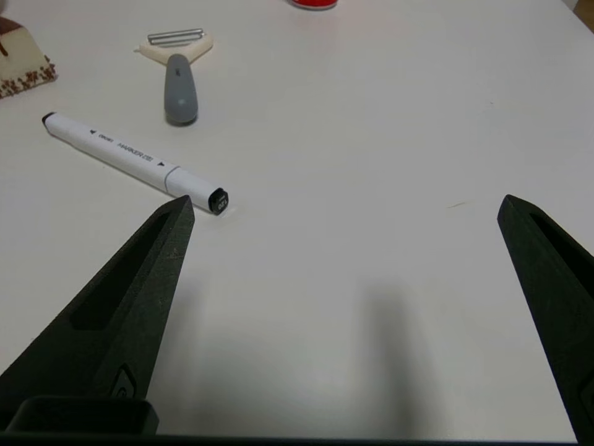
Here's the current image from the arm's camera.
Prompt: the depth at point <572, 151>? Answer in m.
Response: 0.284

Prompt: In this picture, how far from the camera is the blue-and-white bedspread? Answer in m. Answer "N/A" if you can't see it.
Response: N/A

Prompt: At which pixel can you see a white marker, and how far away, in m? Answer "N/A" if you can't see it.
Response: <133, 161>, 0.251 m

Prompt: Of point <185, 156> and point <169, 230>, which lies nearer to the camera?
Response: point <169, 230>

